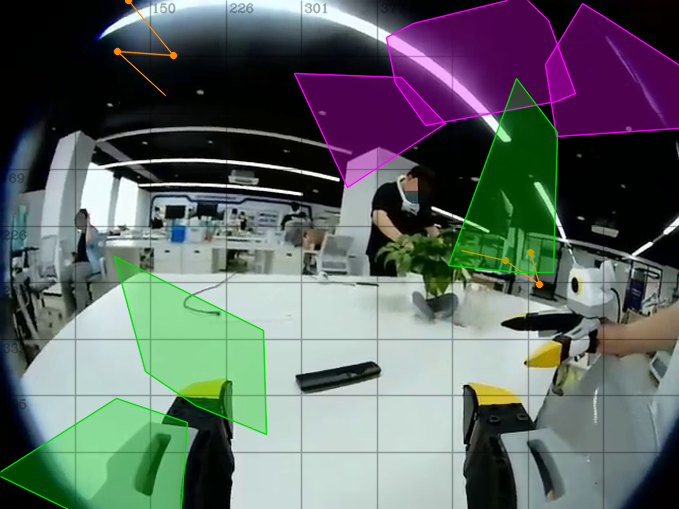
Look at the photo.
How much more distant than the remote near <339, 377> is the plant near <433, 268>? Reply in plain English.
Approximately 41.4 centimeters.
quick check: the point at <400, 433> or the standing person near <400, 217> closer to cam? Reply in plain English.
The closer one is the point at <400, 433>.
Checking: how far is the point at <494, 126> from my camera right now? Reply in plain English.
Roughly 167.5 centimeters.
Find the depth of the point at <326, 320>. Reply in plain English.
The camera is 61.8 centimeters from the point at <326, 320>.
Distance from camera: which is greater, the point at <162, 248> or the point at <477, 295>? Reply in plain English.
The point at <162, 248> is more distant.
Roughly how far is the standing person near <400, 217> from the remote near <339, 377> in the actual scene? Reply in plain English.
Straight line: 143.6 centimeters.
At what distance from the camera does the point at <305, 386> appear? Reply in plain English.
The camera is 30.5 centimeters from the point at <305, 386>.
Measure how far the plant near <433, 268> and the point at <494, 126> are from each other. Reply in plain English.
I get 225.4 centimeters.
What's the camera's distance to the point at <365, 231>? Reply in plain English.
Around 334.9 centimeters.
